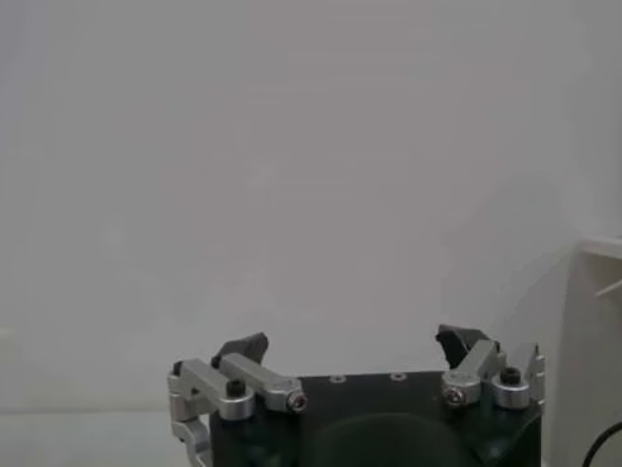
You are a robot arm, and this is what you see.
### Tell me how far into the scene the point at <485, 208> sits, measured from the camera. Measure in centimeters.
54.1 cm from the camera.

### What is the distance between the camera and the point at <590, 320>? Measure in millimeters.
Depth: 535 mm.

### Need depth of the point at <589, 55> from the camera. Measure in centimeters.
It's about 51.7 cm away.

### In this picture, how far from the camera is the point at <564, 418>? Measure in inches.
The camera is 21.9 in from the point at <564, 418>.

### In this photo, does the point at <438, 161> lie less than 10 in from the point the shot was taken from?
no

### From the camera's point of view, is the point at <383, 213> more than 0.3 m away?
yes

